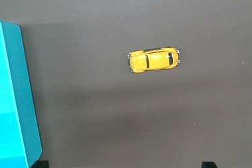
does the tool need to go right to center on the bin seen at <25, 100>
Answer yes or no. No.
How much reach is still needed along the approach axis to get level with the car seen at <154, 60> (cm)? 38.3 cm forward.
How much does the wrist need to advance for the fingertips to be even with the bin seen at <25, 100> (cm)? 35.5 cm forward.
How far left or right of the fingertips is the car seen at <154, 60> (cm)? Close to 3.4 cm right.
